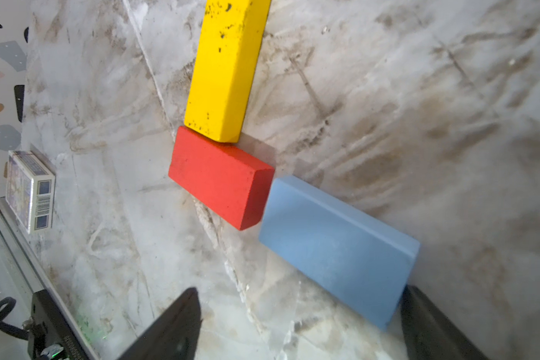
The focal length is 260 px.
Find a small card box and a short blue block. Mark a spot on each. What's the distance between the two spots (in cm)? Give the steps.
Small card box: pixel (30, 196), depth: about 26.4 cm
Short blue block: pixel (337, 248), depth: about 9.5 cm
Offset in the image plane: about 29.2 cm
Depth offset = 26.4 - 9.5 = 16.9 cm
Straight-line distance = sqrt(offset in the image plane^2 + depth offset^2) = sqrt(29.2^2 + 16.9^2) = 33.7 cm
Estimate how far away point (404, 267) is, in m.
0.083
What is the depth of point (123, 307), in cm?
20.5
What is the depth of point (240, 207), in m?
0.119
